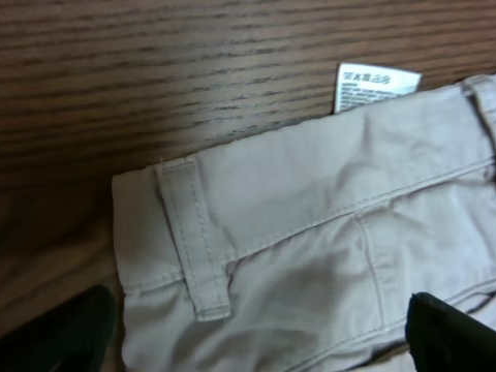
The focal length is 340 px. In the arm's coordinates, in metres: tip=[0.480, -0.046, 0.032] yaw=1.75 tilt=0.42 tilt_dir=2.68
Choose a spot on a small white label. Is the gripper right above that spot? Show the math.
Small white label: pixel (370, 84)
Spot straight below the gripper: (234, 259)
Error right in the picture ~ 0.057 m
Error up in the picture ~ 0.071 m
Picture right, in the arm's axes = (cos(yaw), sin(yaw)) = (cos(1.75), sin(1.75)) = (-0.178, 0.984)
Picture up, in the arm's axes = (-sin(yaw), cos(yaw)) = (-0.984, -0.178)
Move = error right * picture right + error up * picture up = 0.057 * (-0.178, 0.984) + 0.071 * (-0.984, -0.178) = (-0.080, 0.043) m
New position = tip + move = (0.480, -0.046) + (-0.080, 0.043) = (0.400, -0.003) m
Length of the move = sqrt((-0.080)**2 + 0.043**2) = 0.091 m
Lined up (within 0.02 m)? 0.091 >= 0.02, so no
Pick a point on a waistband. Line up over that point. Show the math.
Waistband: pixel (210, 206)
Spot straight below the gripper: (234, 259)
Error right in the picture ~ -0.009 m
Error up in the picture ~ 0.022 m
Picture right, in the arm's axes = (cos(yaw), sin(yaw)) = (cos(1.75), sin(1.75)) = (-0.178, 0.984)
Picture up, in the arm's axes = (-sin(yaw), cos(yaw)) = (-0.984, -0.178)
Move = error right * picture right + error up * picture up = -0.009 * (-0.178, 0.984) + 0.022 * (-0.984, -0.178) = (-0.020, -0.013) m
New position = tip + move = (0.480, -0.046) + (-0.020, -0.013) = (0.460, -0.059) m
Length of the move = sqrt((-0.020)**2 + (-0.013)**2) = 0.024 m
Already lined up (within 0.02 m)? 0.024 >= 0.02, so no
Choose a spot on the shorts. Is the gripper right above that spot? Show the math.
Shorts: pixel (404, 196)
Spot straight below the gripper: (234, 259)
Error right in the picture ~ 0.076 m
Error up in the picture ~ 0.024 m
Picture right, in the arm's axes = (cos(yaw), sin(yaw)) = (cos(1.75), sin(1.75)) = (-0.178, 0.984)
Picture up, in the arm's axes = (-sin(yaw), cos(yaw)) = (-0.984, -0.178)
Move = error right * picture right + error up * picture up = 0.076 * (-0.178, 0.984) + 0.024 * (-0.984, -0.178) = (-0.037, 0.071) m
New position = tip + move = (0.480, -0.046) + (-0.037, 0.071) = (0.443, 0.025) m
Length of the move = sqrt((-0.037)**2 + 0.071**2) = 0.080 m
Lined up (within 0.02 m)? 0.080 >= 0.02, so no
